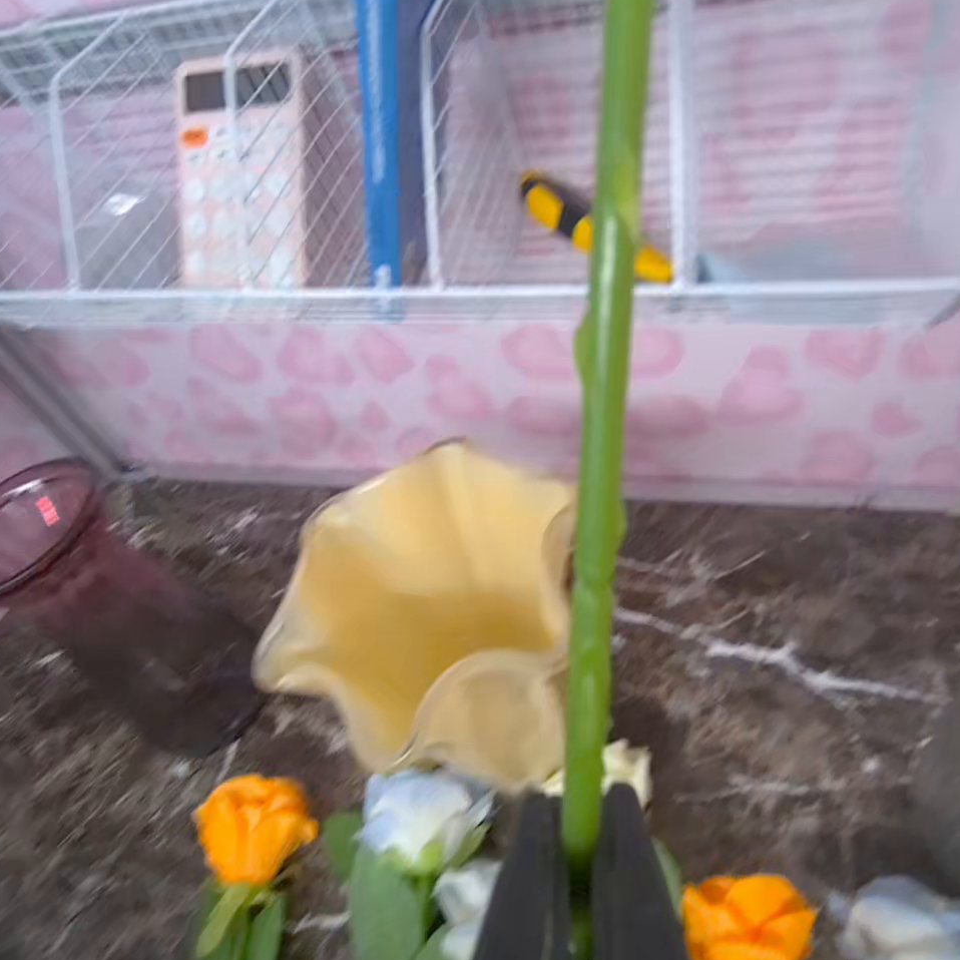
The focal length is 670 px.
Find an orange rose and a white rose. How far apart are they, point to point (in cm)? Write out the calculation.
Orange rose: pixel (253, 818), depth ≈ 42.8 cm
White rose: pixel (426, 810), depth ≈ 39.3 cm
Offset in the image plane ≈ 11.9 cm
Depth offset = 42.8 − 39.3 = 3.5 cm
Distance = √(offset in the image plane² + depth offset²) = √(11.9² + 3.5²) = 12.4 cm
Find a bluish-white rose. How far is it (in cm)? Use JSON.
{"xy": [466, 885], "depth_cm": 37.0}
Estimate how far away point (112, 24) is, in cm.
41.9
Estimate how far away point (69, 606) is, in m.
0.412
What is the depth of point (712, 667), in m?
0.476
